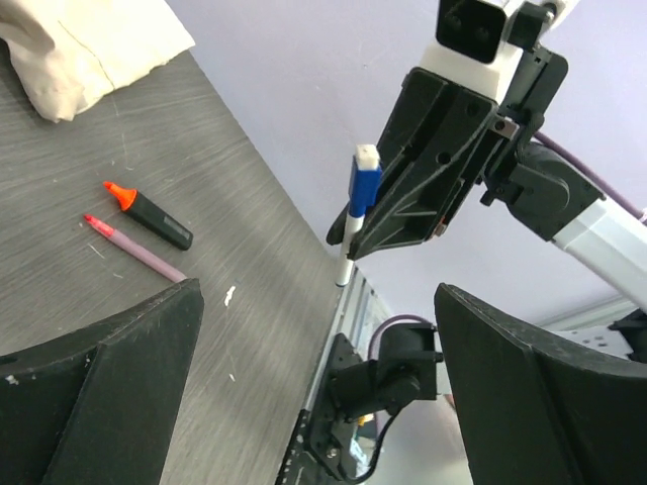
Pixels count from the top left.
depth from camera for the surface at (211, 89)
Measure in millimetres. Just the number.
620
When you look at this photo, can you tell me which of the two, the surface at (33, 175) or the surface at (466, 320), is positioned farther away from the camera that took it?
surface at (33, 175)
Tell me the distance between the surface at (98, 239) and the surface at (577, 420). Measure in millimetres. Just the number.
356
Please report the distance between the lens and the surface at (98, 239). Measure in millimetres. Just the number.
333
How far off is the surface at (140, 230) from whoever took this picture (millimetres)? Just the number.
375
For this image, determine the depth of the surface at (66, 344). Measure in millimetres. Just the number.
85
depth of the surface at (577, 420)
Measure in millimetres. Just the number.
66
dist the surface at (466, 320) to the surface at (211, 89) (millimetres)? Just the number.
609
